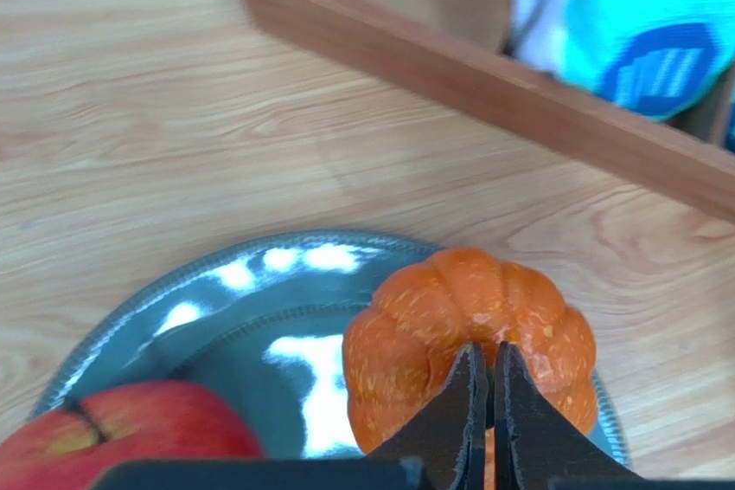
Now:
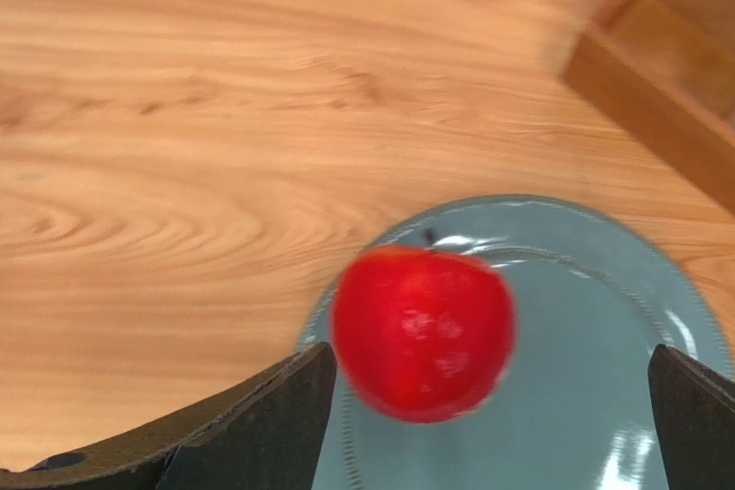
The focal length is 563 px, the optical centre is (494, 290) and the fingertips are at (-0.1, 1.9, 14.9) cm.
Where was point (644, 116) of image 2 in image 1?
[384, 60]
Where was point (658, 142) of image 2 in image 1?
[422, 86]
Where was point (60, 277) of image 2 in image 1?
out of view
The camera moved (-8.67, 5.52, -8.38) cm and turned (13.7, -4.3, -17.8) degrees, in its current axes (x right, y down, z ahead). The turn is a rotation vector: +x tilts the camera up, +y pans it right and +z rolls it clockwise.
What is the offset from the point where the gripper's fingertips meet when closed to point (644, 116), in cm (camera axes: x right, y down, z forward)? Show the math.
Same point in image 1: (384, 60)
Lens distortion: small
With the camera's turn undone = (384, 60) rotated by (-13.7, 4.3, 17.8) degrees = (483, 191)
Disparity in x = 483 - 644 = -161 px
Pixels from centre = 483 - 494 = -11 px
Depth = (focal length * move right - pixels from centre * move ahead) / disparity = (563 * (-8.67) - (-11) * (-8.38)) / (-161) = (-4881.21 - 92.18) / (-161) = -4973.39 / (-161) = 30.9 cm
Right of the camera = (x - centre x) * depth / focal length = (644 - 494) * 30.9 / 563 = 8.2 cm
Down from the camera = (y - centre y) * depth / focal length = (116 - 290) * 30.9 / 563 = -9.5 cm
Offset = (right, down, depth) - fingertips = (8.2, -9.5, 30.9) - (-0.1, 1.9, 14.9) = (8.3, -11.4, 16.0) cm
Would closing now pinch that exact spot? no
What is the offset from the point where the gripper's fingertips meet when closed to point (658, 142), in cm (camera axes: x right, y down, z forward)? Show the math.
Same point in image 1: (422, 86)
Lens distortion: small
With the camera's turn undone = (422, 86) rotated by (-13.7, 4.3, 17.8) degrees = (509, 222)
Disparity in x = 509 - 658 = -149 px
Pixels from centre = 509 - 494 = 15 px
Depth = (focal length * move right - pixels from centre * move ahead) / disparity = (563 * (-8.67) - 15 * (-8.38)) / (-149) = (-4881.21 - (-125.7)) / (-149) = -4755.51 / (-149) = 31.9 cm
Right of the camera = (x - centre x) * depth / focal length = (658 - 494) * 31.9 / 563 = 9.3 cm
Down from the camera = (y - centre y) * depth / focal length = (142 - 290) * 31.9 / 563 = -8.4 cm
Offset = (right, down, depth) - fingertips = (9.3, -8.4, 31.9) - (-0.1, 1.9, 14.9) = (9.4, -10.3, 17.0) cm
Would closing now pinch that exact spot? no
